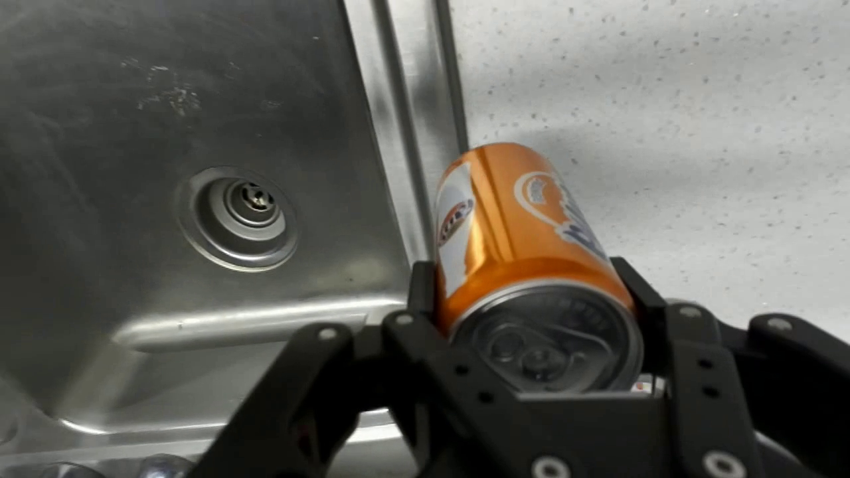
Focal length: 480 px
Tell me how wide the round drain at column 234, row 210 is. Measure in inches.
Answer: That'd be about 4.5 inches.
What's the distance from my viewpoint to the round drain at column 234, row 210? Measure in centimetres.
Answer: Around 48.3 centimetres.
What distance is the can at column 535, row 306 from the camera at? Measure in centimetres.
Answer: Roughly 13.1 centimetres.
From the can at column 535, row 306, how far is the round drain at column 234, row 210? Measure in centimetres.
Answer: About 41.9 centimetres.
